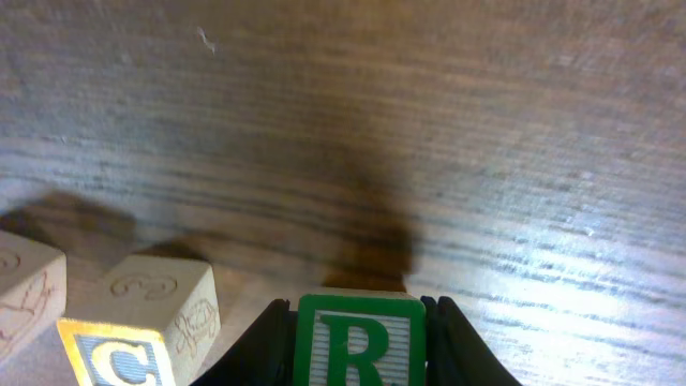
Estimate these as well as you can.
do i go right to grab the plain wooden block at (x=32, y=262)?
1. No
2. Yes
1

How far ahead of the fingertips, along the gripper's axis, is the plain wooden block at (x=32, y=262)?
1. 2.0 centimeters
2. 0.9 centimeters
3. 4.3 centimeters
1

